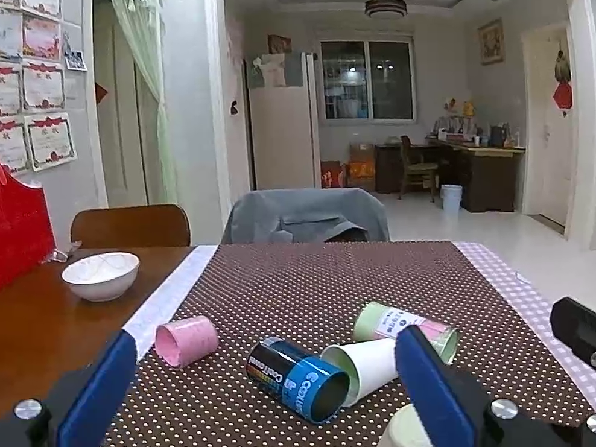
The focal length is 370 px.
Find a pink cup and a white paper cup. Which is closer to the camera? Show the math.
Pink cup: pixel (181, 342), depth ≈ 46.3 cm
White paper cup: pixel (369, 361), depth ≈ 38.1 cm
Compare the depths: 38.1 < 46.3
Answer: white paper cup
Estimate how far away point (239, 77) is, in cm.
341.8
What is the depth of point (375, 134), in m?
4.928
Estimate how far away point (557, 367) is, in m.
0.367
